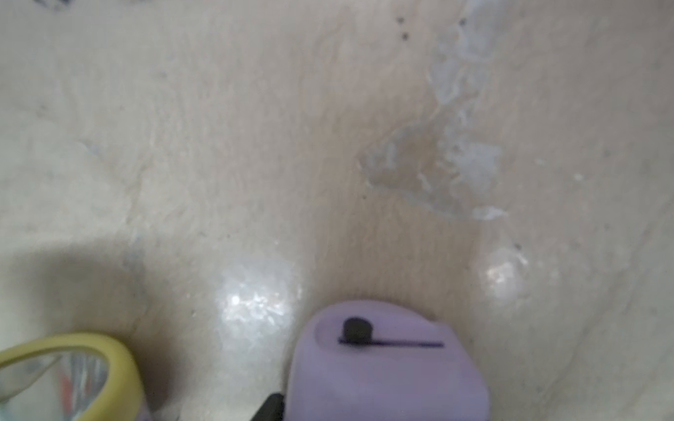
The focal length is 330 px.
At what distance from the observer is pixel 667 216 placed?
68 millimetres

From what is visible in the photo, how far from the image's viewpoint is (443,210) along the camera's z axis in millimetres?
76

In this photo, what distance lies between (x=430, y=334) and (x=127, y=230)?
3.18 inches

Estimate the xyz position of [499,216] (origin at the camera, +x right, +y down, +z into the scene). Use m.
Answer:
(0.038, 0.001, 0.074)

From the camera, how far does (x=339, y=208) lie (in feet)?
0.262

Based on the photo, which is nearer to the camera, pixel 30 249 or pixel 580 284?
pixel 580 284

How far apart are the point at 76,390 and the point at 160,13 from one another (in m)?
0.086

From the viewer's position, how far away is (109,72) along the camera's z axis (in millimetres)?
80

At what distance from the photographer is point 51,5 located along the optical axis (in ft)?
0.256

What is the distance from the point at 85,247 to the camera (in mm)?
94

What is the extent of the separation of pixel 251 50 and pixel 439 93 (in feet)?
0.132

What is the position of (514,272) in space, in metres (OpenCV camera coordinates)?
(0.044, 0.014, 0.077)

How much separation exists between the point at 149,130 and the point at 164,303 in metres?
0.044

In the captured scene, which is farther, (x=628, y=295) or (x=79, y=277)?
(x=79, y=277)

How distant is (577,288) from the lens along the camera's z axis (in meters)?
0.075

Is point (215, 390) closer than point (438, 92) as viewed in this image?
No

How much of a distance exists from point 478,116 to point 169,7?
67 millimetres

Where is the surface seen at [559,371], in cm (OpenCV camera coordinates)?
(6.1, 4.1, 8.2)

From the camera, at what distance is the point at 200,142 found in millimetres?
81

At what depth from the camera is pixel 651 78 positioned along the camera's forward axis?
62mm
